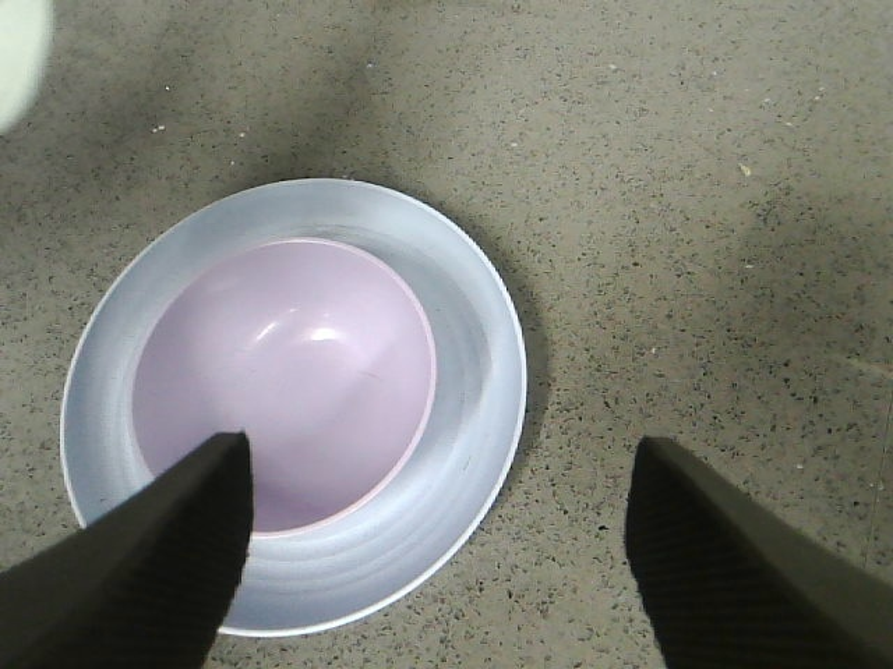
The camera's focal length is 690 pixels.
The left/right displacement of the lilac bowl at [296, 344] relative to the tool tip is 8 cm to the left.
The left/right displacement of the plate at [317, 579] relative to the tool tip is 6 cm to the left.
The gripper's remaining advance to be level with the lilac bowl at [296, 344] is 23 cm.
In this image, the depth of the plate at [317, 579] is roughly 31 cm.
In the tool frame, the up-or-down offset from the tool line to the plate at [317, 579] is 15 cm down.
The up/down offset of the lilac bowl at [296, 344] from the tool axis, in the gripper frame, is 8 cm down.
